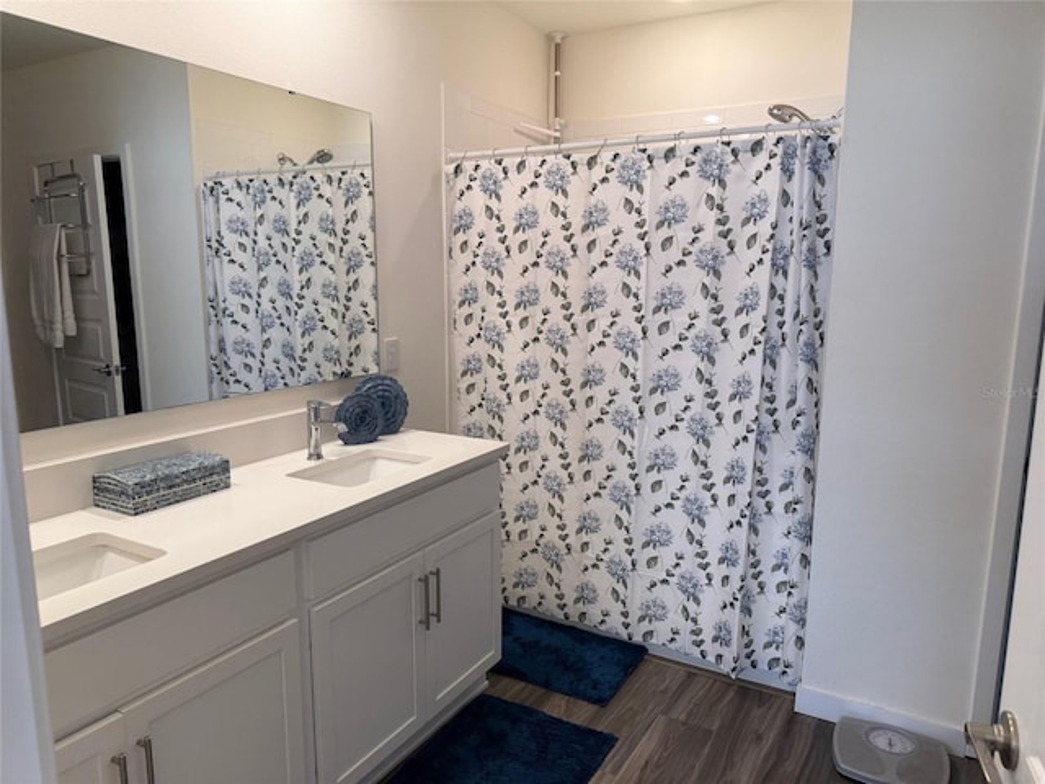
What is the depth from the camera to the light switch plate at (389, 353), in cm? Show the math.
Opposite edges: (390, 337), (390, 373)
True size across the view: about 13.3 cm
Apparent size = 373 - 337 = 36 px
Focal length: about 710 px
Depth = focal length * true size / apparent size = 710 * 13.3 / 36 = 262.3 cm
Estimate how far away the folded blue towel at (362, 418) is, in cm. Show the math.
Opposite edges: (359, 392), (359, 445)
True size across the view: about 16.9 cm
Apparent size = 445 - 392 = 53 px
Depth = focal length * true size / apparent size = 710 * 16.9 / 53 = 226.4 cm
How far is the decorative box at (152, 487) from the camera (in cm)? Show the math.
Opposite edges: (93, 500), (230, 465)
True size across the view: about 33.9 cm
Apparent size = sqrt((230 - 93)^2 + (500 - 465)^2) = 141 px
Depth = focal length * true size / apparent size = 710 * 33.9 / 141 = 170.7 cm
